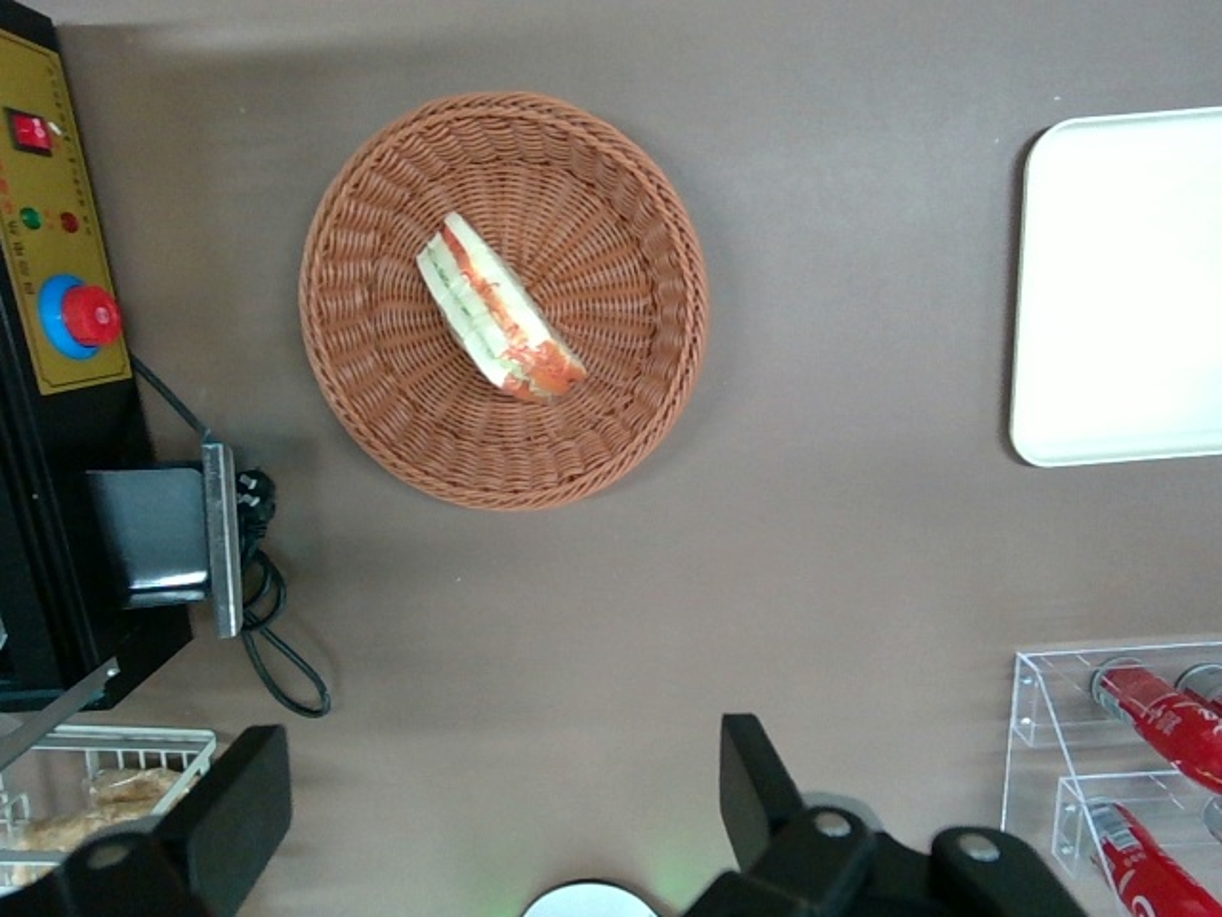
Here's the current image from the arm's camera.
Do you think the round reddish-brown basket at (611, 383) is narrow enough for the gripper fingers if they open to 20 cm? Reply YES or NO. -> NO.
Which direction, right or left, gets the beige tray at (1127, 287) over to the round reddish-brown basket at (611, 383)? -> left
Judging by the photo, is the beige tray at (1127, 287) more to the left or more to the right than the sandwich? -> right
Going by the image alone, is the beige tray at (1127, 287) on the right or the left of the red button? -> right
